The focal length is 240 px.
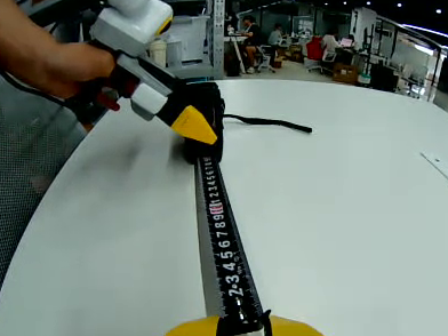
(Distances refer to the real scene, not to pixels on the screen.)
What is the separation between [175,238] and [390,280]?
7.05 inches

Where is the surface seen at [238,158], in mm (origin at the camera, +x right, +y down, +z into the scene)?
(17, -12, 293)

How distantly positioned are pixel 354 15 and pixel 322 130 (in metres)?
6.440

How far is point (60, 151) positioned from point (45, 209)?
149mm

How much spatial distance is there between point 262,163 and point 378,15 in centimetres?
673.3

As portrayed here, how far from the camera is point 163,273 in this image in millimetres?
161

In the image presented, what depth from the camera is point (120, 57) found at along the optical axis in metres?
0.201

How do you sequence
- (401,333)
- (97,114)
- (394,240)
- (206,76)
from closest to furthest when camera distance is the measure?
(401,333)
(394,240)
(206,76)
(97,114)

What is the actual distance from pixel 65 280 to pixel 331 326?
0.203 metres

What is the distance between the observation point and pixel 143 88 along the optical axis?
0.208 m

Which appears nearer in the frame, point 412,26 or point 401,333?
point 401,333

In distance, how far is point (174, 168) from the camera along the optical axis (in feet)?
0.911

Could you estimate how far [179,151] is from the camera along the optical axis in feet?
1.025

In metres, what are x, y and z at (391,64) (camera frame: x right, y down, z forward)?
(3.730, -2.585, 4.254)

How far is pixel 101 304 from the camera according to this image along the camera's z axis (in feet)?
0.449

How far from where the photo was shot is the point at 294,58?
5.209 m

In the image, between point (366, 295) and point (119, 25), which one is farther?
point (119, 25)

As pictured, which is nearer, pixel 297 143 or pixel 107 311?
pixel 107 311

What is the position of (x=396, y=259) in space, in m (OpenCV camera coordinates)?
(0.145, 0.073, 0.155)

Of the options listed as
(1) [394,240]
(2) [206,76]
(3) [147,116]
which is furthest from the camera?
(2) [206,76]

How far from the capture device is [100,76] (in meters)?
0.205

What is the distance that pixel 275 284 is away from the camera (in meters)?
0.150

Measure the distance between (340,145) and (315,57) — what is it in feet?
16.626
